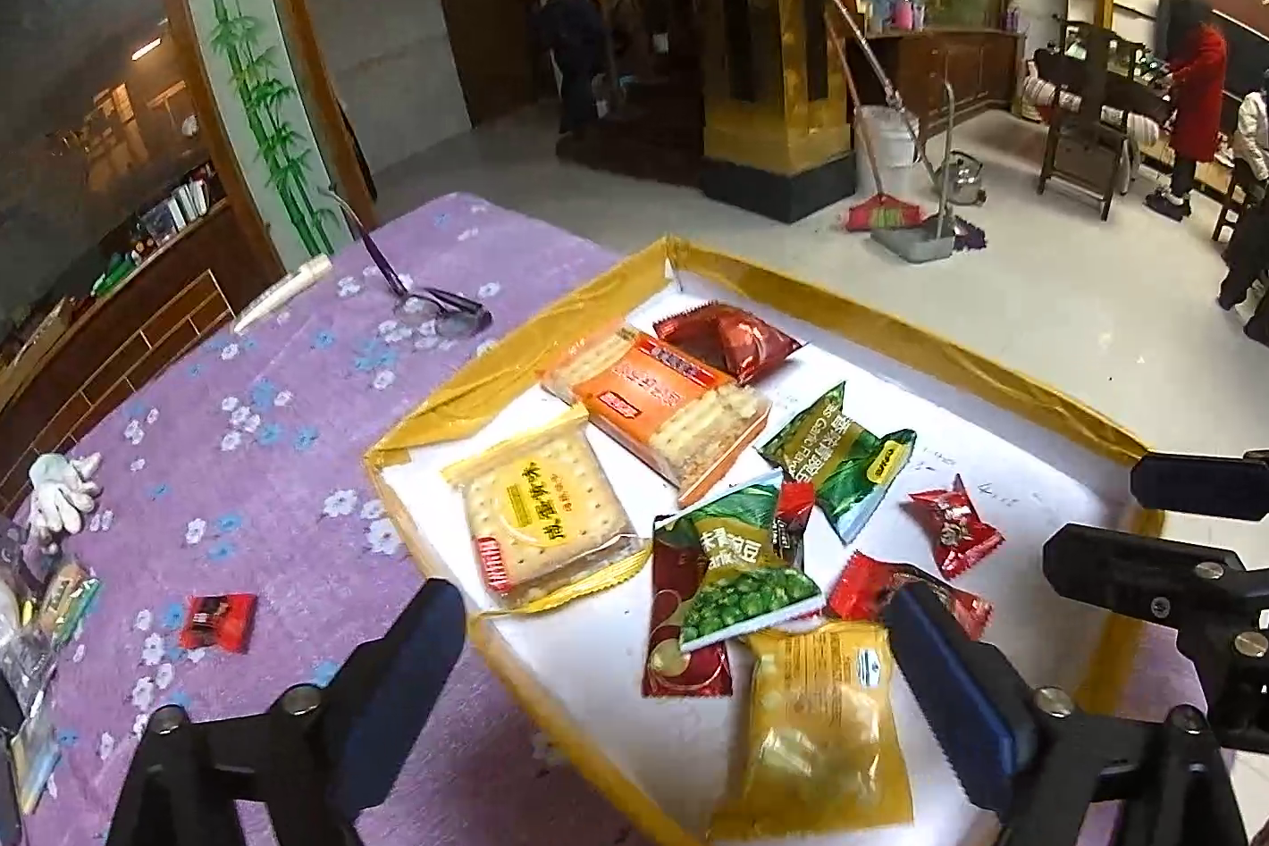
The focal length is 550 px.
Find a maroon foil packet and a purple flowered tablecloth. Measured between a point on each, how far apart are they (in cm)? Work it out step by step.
Maroon foil packet: at (726, 340), depth ≈ 27.7 cm
Purple flowered tablecloth: at (265, 456), depth ≈ 32.5 cm
Difference in the image plane ≈ 33.7 cm
Depth difference = 32.5 - 27.7 = 4.8 cm
Distance = √(difference in the image plane² + depth difference²) = √(33.7² + 4.8²) = 34.0 cm
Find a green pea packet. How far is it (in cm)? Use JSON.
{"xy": [739, 573], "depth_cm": 17.6}
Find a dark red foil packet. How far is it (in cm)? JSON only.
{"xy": [681, 644], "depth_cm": 18.8}
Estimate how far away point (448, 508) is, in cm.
26.7
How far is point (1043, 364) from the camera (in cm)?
134.8
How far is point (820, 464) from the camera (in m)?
0.234
